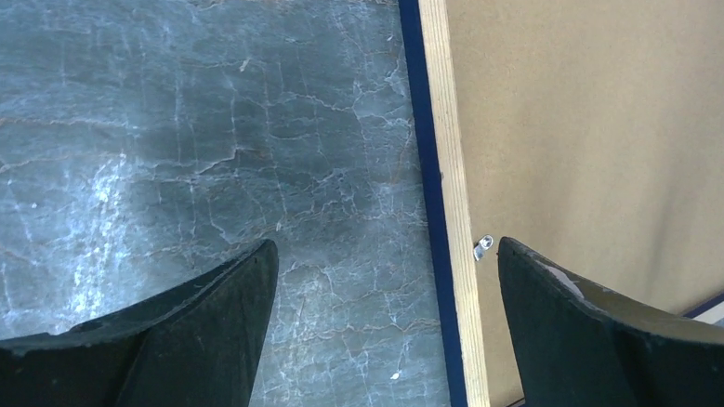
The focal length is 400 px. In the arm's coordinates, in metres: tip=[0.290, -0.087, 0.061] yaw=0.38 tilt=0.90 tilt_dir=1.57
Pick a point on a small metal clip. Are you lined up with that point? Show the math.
Small metal clip: at (485, 243)
Where the gripper would land if it went straight down: (341, 231)
Error right in the picture ≈ 0.083 m
Error up in the picture ≈ -0.011 m
Picture right, in the arm's axes = (cos(yaw), sin(yaw)) = (cos(0.38), sin(0.38)) = (0.929, 0.371)
Picture up, in the arm's axes = (-sin(yaw), cos(yaw)) = (-0.371, 0.929)
Move = error right · picture right + error up · picture up = 0.083 · (0.929, 0.371) + (-0.011) · (-0.371, 0.929) = (0.081, 0.021) m
Target = tip + move = (0.290, -0.087) + (0.081, 0.021) = (0.371, -0.066) m
Distance to move = √(0.081² + 0.021²) = 0.084 m
Lined up (within 0.02 m)? 0.084 ≥ 0.02, so no
